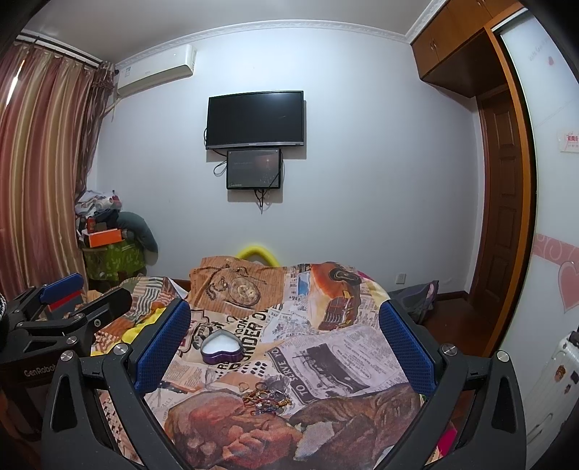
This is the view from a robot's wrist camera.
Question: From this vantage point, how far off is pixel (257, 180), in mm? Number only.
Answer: 1522

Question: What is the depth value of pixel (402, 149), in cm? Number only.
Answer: 146.7

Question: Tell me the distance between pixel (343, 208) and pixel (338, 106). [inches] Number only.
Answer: 31.5

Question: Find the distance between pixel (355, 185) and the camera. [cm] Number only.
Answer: 155.6

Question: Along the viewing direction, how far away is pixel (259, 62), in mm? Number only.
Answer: 1386

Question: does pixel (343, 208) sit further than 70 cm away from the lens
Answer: Yes.

